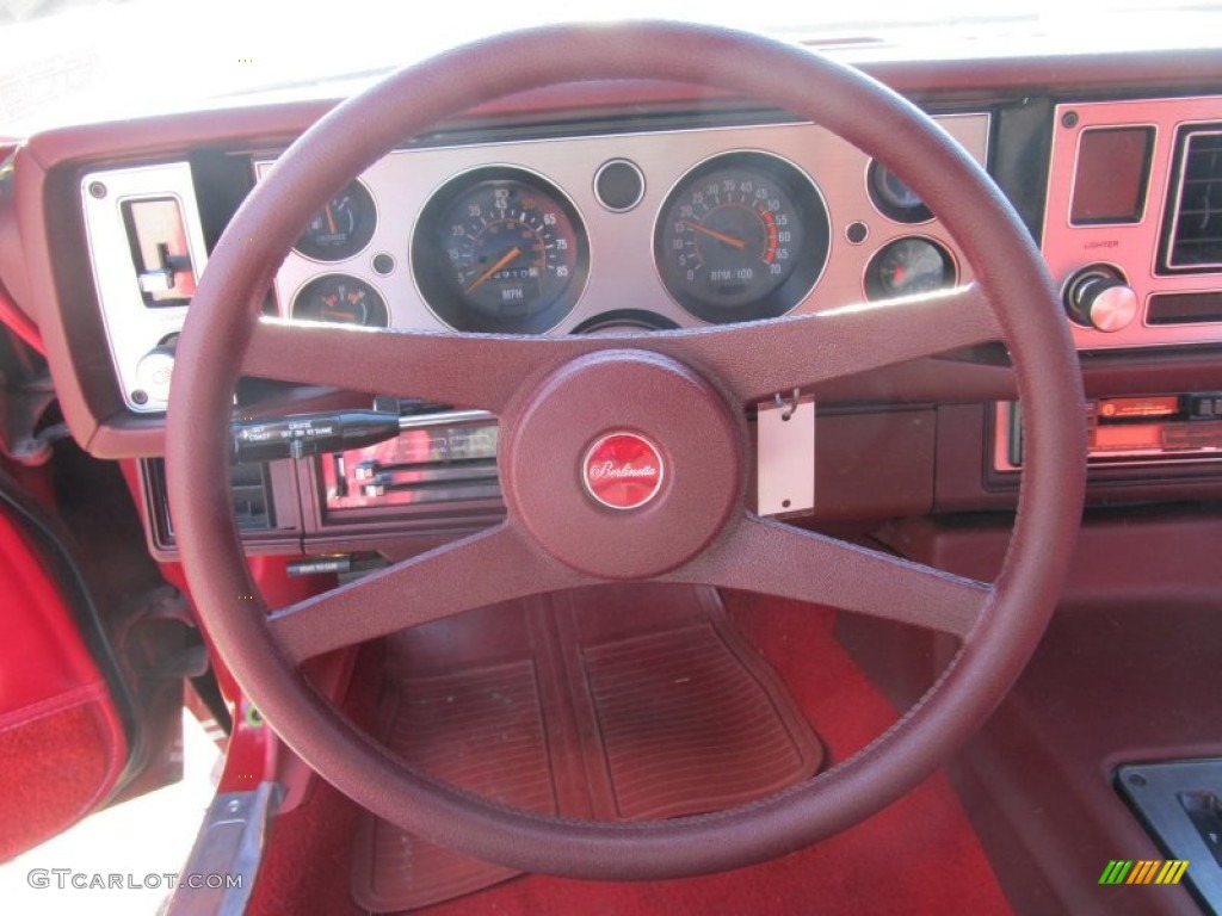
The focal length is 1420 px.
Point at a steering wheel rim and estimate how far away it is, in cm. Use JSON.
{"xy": [562, 360], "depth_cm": 61.0}
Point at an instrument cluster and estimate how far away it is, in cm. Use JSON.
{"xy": [622, 230], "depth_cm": 74.5}
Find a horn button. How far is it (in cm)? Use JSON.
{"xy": [623, 463], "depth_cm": 61.1}
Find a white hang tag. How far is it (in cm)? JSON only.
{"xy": [784, 458], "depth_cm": 71.1}
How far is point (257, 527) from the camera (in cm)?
81.2
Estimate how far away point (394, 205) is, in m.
0.73
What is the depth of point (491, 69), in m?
0.56
